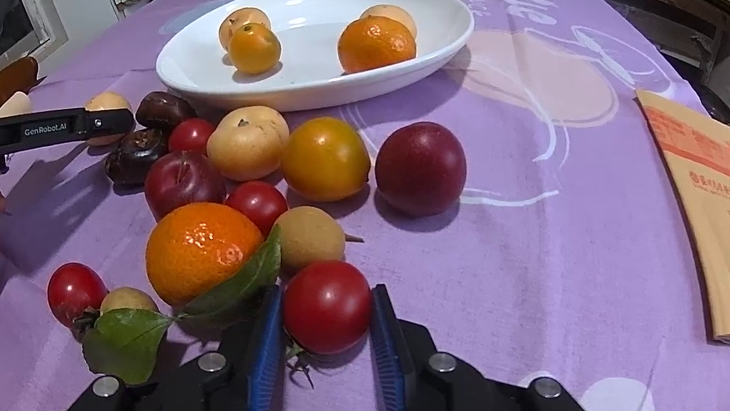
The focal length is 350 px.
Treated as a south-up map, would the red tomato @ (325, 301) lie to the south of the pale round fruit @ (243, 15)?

no

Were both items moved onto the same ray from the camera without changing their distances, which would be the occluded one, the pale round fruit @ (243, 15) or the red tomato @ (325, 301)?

the pale round fruit

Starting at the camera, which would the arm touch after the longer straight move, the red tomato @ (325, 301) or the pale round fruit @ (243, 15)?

the pale round fruit

